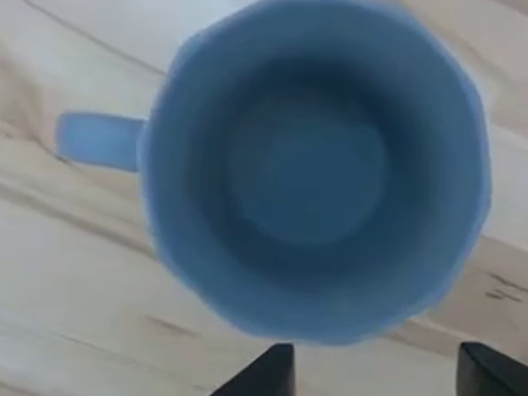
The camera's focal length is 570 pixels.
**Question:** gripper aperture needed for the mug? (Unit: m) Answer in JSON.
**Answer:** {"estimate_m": 0.090}

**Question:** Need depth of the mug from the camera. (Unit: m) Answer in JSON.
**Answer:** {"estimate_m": 0.232}

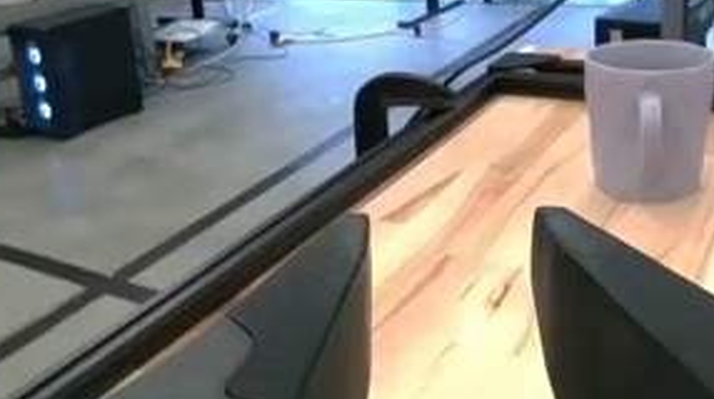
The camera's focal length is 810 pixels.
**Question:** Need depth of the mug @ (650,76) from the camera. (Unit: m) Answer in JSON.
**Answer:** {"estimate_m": 0.551}

